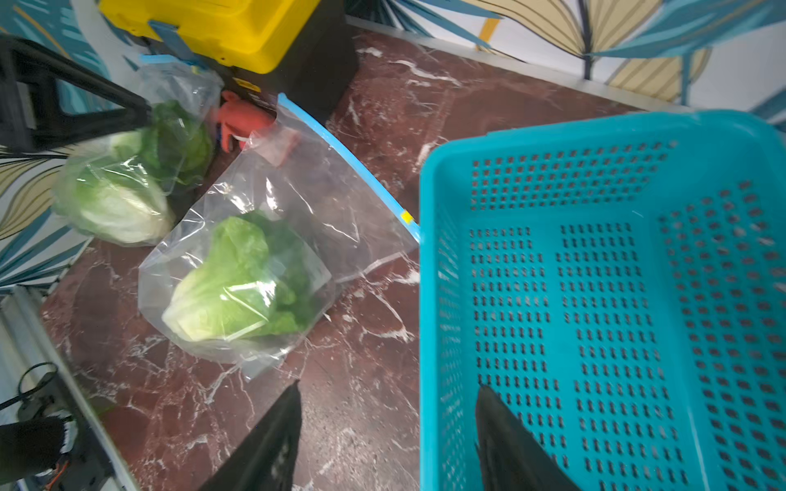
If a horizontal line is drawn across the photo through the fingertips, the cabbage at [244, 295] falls above it.
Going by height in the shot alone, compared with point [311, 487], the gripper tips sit higher.
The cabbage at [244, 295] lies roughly 23.4 cm from the fingertips.
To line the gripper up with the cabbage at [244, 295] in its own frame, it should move 14.6 cm left and 8.2 cm down.
